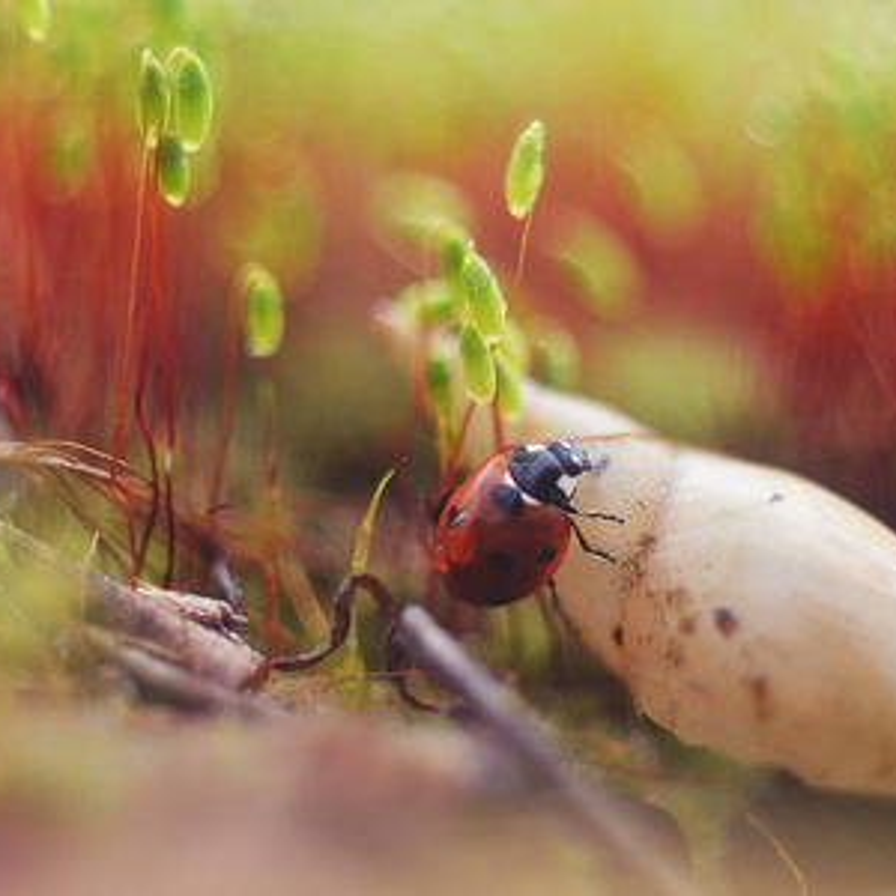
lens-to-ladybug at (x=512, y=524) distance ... 5 cm
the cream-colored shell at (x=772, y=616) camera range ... 5 cm
